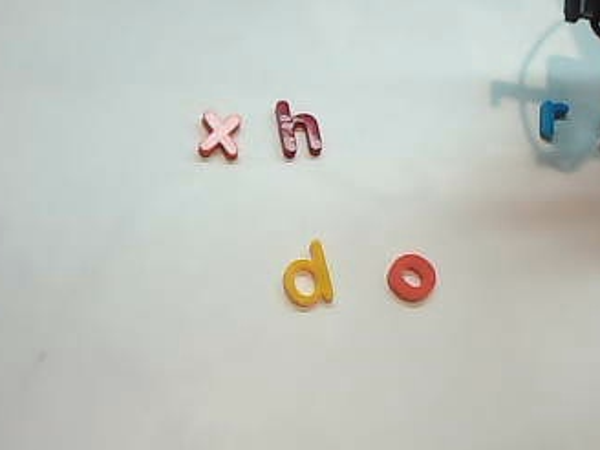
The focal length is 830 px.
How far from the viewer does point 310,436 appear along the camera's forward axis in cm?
39.4

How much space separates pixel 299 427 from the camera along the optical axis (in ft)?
1.30

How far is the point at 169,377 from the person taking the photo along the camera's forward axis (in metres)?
0.40

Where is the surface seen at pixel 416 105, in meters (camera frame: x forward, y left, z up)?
(0.470, -0.066, 0.069)

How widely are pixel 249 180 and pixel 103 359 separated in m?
0.11

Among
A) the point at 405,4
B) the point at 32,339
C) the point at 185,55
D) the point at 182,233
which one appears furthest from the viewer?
the point at 405,4

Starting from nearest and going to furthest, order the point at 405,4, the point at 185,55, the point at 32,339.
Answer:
the point at 32,339 → the point at 185,55 → the point at 405,4

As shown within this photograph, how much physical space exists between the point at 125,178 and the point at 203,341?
0.303ft

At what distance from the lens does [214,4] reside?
0.48 m

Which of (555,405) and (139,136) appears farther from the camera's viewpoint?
(139,136)

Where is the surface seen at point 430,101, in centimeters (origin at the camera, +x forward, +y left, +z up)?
(47.2, -7.5, 7.1)

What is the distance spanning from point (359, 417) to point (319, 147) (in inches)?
5.71

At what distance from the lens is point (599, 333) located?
1.408ft

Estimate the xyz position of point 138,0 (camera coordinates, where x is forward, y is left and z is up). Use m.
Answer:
(0.474, 0.086, 0.122)

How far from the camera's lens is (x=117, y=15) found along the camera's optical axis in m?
0.47

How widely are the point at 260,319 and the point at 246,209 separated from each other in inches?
2.31

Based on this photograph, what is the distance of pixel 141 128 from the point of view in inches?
17.50

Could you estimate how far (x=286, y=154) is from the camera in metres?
0.45

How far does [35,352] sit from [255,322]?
0.10 meters

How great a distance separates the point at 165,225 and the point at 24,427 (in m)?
0.11

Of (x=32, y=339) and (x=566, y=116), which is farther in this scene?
(x=566, y=116)

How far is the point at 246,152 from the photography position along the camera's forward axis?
0.45 metres

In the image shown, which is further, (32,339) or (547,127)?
(547,127)
